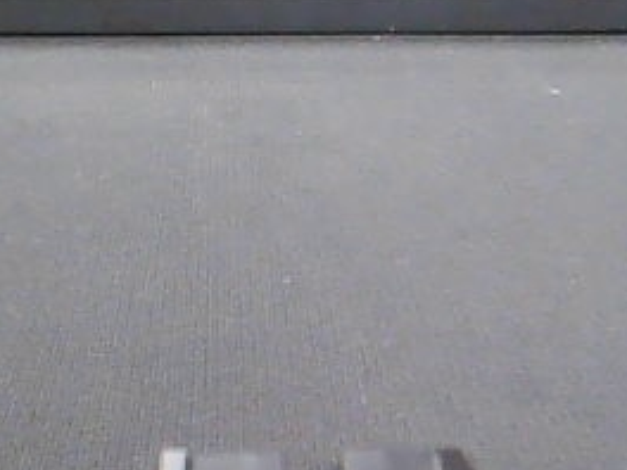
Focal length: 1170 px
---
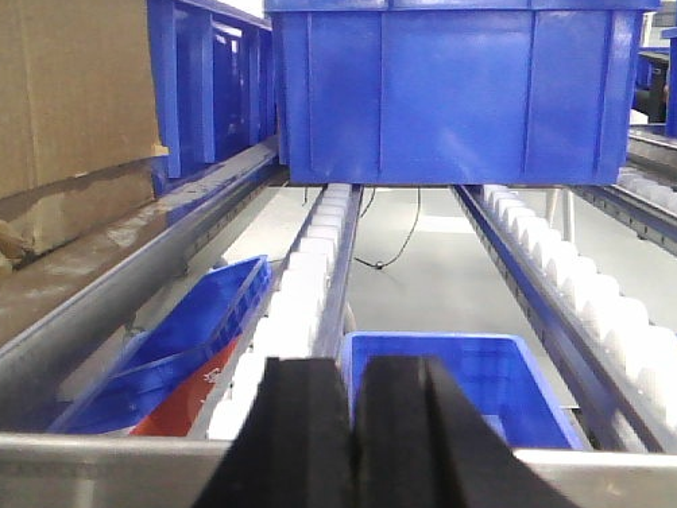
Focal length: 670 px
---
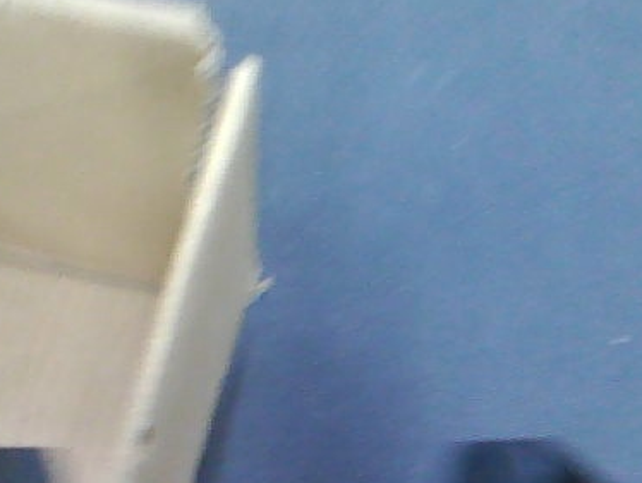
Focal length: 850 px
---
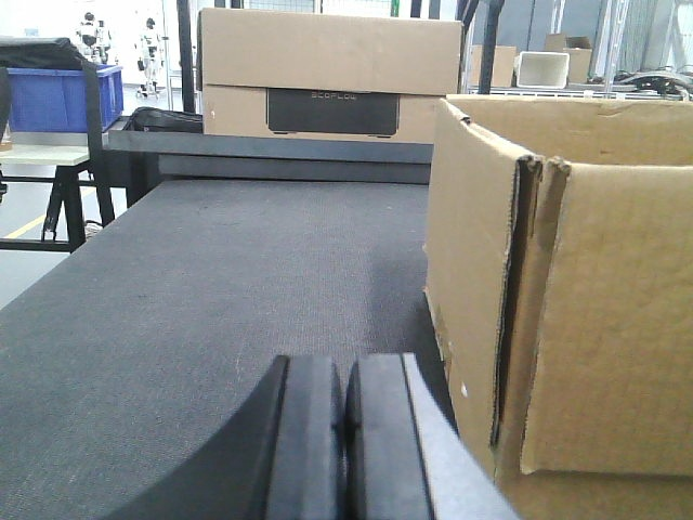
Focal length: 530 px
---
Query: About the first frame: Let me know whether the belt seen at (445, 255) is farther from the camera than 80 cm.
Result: no
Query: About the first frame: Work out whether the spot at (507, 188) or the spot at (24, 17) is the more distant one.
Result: the spot at (24, 17)
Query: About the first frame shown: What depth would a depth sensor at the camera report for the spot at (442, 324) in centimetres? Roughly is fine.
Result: 50 cm
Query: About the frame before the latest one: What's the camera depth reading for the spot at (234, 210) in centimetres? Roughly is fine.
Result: 23 cm
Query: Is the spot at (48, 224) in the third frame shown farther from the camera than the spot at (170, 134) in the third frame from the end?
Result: no
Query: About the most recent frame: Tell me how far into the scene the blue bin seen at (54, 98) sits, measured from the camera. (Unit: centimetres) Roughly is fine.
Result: 137 cm
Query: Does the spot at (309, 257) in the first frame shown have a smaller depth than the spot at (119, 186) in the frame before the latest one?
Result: no
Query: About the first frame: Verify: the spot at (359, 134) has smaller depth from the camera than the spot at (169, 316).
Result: no
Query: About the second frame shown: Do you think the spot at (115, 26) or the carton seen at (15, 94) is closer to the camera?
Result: the carton seen at (15, 94)
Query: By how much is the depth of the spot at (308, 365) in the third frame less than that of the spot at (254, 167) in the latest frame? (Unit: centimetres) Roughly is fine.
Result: 55 cm
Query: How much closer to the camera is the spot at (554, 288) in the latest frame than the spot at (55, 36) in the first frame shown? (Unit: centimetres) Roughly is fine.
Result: 74 cm
